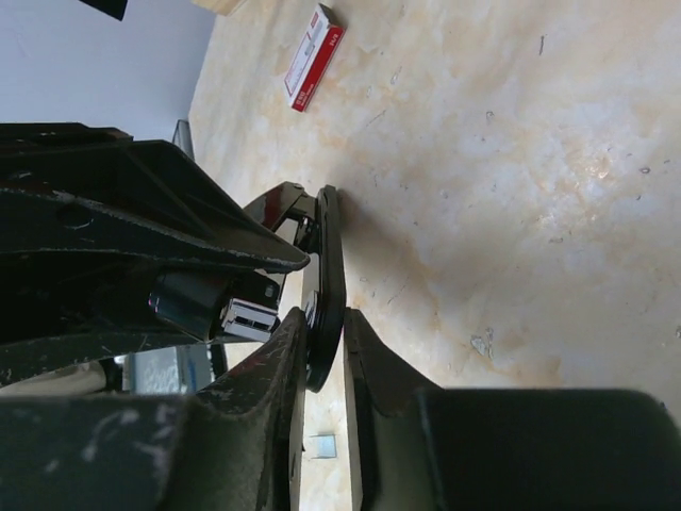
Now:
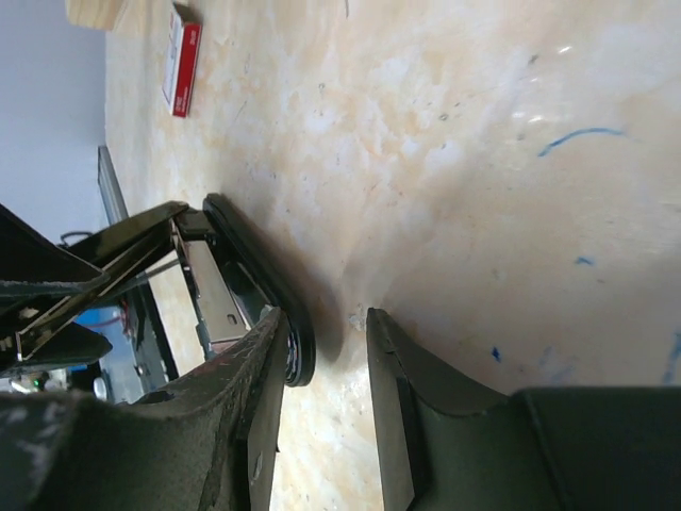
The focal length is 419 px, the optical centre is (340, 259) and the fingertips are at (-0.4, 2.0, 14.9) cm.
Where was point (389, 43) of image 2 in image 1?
[590, 88]
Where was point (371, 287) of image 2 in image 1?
[509, 315]
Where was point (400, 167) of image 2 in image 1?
[576, 207]
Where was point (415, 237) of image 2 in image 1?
[579, 277]
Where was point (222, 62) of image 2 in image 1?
[363, 68]
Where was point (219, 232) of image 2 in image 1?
[317, 221]
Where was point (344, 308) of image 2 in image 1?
[467, 329]
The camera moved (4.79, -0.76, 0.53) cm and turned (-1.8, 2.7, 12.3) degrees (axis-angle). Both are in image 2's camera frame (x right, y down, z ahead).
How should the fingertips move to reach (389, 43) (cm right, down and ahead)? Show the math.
In image 1: (590, 88)
Lens distortion: small
Without the rotation = (590, 88) rotated by (1.8, -2.7, -12.3) degrees = (525, 30)
Parallax in x = 525 - 389 = 136 px
Pixels from centre = 525 - 340 = 185 px
Depth = (focal length × move right - pixels from centre × move ahead) / parallax = (419 × 4.79 - 185 × 0.53) / 136 = (2007.01 - 98.05) / 136 = 1908.96 / 136 = 14.0 cm
Right of the camera = (x - centre x) × depth / focal length = (389 - 340) × 14.0 / 419 = 1.6 cm
Down from the camera = (y - centre y) × depth / focal length = (43 - 259) × 14.0 / 419 = -7.2 cm
Offset = (right, down, depth) - fingertips = (1.6, -7.2, 14.0) - (-0.4, 2.0, 14.9) = (2.0, -9.2, -0.9) cm
Is that point where the fingertips would close? no
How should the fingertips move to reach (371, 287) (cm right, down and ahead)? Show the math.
In image 1: (509, 315)
Lens distortion: small
Without the rotation = (509, 315) rotated by (1.8, -2.7, -12.3) degrees = (493, 266)
Parallax in x = 493 - 371 = 122 px
Pixels from centre = 493 - 340 = 153 px
Depth = (focal length × move right - pixels from centre × move ahead) / parallax = (419 × 4.79 - 153 × 0.53) / 122 = (2007.01 - 81.09) / 122 = 1925.92 / 122 = 15.8 cm
Right of the camera = (x - centre x) × depth / focal length = (371 - 340) × 15.8 / 419 = 1.2 cm
Down from the camera = (y - centre y) × depth / focal length = (287 - 259) × 15.8 / 419 = 1.1 cm
Offset = (right, down, depth) - fingertips = (1.2, 1.1, 15.8) - (-0.4, 2.0, 14.9) = (1.6, -0.9, 0.9) cm
Is that point where the fingertips would close? maybe
